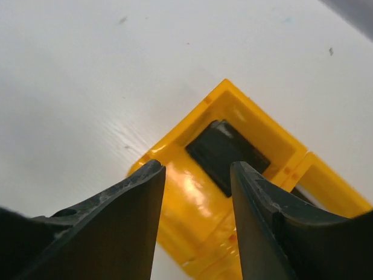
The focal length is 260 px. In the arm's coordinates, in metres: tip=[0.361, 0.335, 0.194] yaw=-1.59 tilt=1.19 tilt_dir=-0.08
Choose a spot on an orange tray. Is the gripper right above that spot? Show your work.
Orange tray: at (189, 198)
Spot straight below the gripper: (175, 194)
Offset right in the image ~ 0.016 m
Offset up in the image ~ -0.006 m
Image right, in the arm's axes = (cos(yaw), sin(yaw)) = (cos(-1.59), sin(-1.59)) = (-0.019, -1.000)
Image up, in the arm's axes = (-sin(yaw), cos(yaw)) = (1.000, -0.019)
Move = offset right * image right + offset up * image up = 0.016 * (-0.019, -1.000) + (-0.006) * (1.000, -0.019) = (-0.006, -0.016) m
Target = tip + move = (0.361, 0.335) + (-0.006, -0.016) = (0.355, 0.319) m
Length of the move = sqrt((-0.006)**2 + (-0.016)**2) = 0.017 m
Lined up (within 0.02 m)? 0.017 < 0.02, so yes
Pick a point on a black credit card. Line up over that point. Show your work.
Black credit card: at (226, 150)
Spot straight below the gripper: (175, 194)
Offset right in the image ~ 0.061 m
Offset up in the image ~ 0.056 m
Image right, in the arm's axes = (cos(yaw), sin(yaw)) = (cos(-1.59), sin(-1.59)) = (-0.019, -1.000)
Image up, in the arm's axes = (-sin(yaw), cos(yaw)) = (1.000, -0.019)
Move = offset right * image right + offset up * image up = 0.061 * (-0.019, -1.000) + 0.056 * (1.000, -0.019) = (0.055, -0.062) m
Target = tip + move = (0.361, 0.335) + (0.055, -0.062) = (0.416, 0.273) m
Length of the move = sqrt(0.055**2 + (-0.062)**2) = 0.083 m
Already lined up (within 0.02 m)? 0.083 >= 0.02, so no
